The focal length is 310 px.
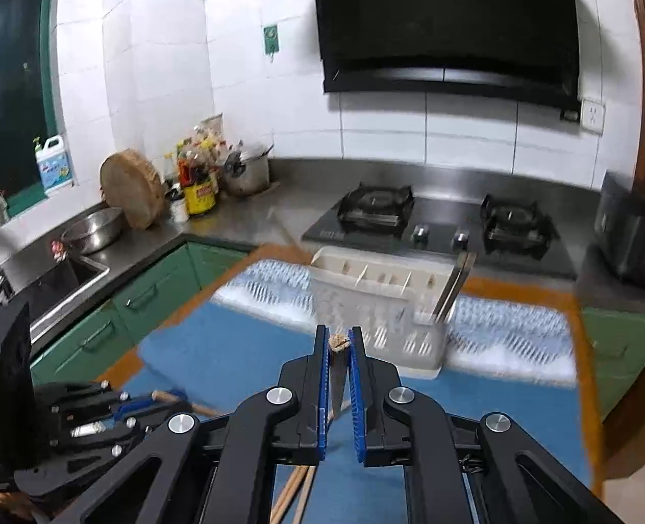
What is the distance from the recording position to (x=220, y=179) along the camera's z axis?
3.998 ft

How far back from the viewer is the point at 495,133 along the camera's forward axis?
2.927ft

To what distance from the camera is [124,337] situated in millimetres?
815

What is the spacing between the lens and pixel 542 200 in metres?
0.895

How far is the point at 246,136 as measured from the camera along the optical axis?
1.329m

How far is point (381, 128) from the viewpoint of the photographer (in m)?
1.068

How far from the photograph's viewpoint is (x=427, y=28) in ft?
2.423

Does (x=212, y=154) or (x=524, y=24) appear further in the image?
(x=212, y=154)

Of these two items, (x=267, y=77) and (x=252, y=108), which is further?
(x=252, y=108)

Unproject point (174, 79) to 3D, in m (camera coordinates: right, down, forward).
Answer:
(-0.641, -0.770, 1.067)

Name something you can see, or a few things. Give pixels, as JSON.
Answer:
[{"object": "gas hob", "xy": [432, 221]}, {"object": "sink", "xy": [60, 277]}]

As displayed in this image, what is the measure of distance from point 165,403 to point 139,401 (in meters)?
0.022

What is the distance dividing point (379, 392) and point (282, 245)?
751mm

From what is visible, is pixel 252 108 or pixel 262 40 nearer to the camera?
pixel 262 40

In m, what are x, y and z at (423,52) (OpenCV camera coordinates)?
(0.313, -0.658, 0.792)

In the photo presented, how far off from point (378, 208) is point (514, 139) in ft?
1.822

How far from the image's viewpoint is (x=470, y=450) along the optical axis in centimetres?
6.0

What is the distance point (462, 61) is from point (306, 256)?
30.98 inches
